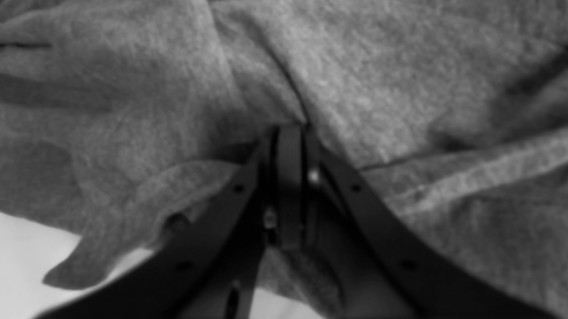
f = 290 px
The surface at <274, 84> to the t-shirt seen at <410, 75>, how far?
About 6.2 cm.
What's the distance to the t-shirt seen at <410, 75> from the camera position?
About 13.1 cm.
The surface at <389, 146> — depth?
About 12.9 cm.
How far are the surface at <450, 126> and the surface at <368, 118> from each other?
About 3.6 cm.
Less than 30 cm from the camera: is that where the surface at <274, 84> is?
Yes.
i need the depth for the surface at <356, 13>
About 13.4 cm.
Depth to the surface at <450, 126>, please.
About 12.6 cm.
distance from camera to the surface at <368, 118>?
About 13.1 cm.
